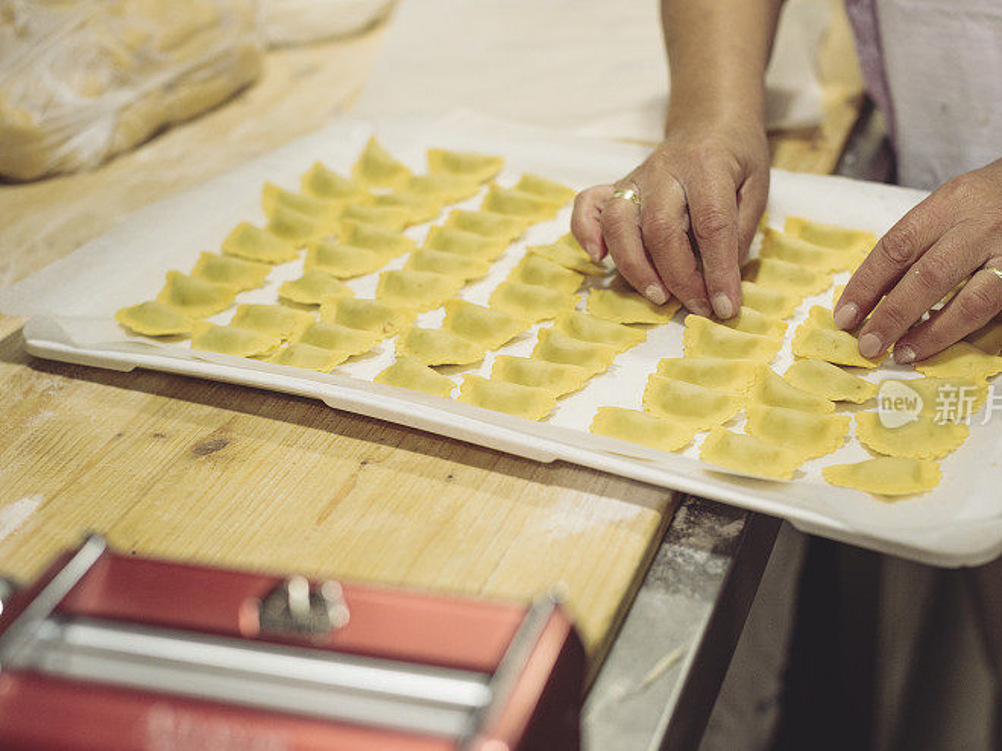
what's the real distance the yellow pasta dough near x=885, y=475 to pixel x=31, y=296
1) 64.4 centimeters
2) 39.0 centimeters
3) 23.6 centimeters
1) 64.4 centimeters
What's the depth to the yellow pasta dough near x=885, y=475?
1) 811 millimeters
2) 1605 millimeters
1) 811 millimeters
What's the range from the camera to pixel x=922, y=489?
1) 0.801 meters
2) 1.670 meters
1) 0.801 meters
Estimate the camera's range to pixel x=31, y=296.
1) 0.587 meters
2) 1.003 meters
2) 1.003 meters
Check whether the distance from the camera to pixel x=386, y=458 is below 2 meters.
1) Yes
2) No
1) Yes
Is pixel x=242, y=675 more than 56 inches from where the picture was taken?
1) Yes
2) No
2) No
